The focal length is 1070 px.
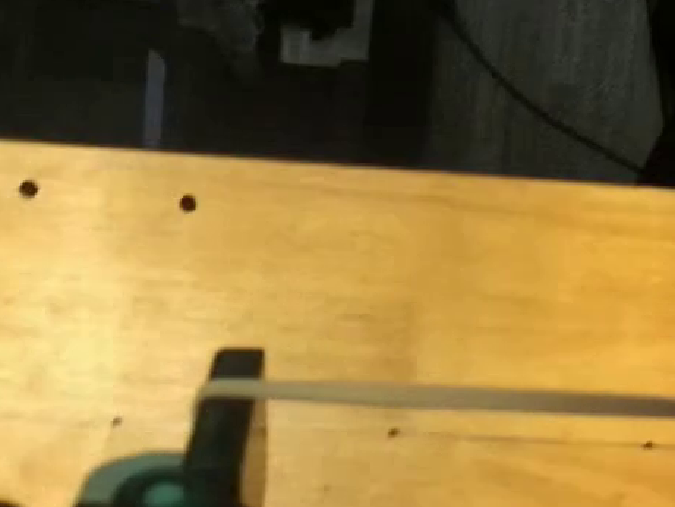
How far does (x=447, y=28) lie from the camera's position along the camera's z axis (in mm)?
1425

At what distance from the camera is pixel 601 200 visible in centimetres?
57.5

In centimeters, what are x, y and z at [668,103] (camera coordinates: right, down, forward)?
(43.4, -19.7, 140.1)

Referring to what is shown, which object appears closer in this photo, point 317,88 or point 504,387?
point 504,387

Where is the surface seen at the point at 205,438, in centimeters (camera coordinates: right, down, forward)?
(-1.6, 2.3, 13.1)

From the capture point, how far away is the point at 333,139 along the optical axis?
1.429 metres

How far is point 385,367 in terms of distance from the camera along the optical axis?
57.6cm

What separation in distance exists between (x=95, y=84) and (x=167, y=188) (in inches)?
34.73

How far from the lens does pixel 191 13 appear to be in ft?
1.885

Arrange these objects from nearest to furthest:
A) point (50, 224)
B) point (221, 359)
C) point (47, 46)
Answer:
point (221, 359), point (50, 224), point (47, 46)

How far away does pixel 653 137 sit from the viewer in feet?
4.822

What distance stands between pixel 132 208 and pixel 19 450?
0.456ft

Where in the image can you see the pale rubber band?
[523, 399]

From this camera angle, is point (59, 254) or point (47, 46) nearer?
point (59, 254)

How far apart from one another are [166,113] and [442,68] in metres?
0.371

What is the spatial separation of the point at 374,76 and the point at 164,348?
0.918 meters

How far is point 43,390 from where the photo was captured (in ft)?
1.834

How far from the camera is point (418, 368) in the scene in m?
0.577
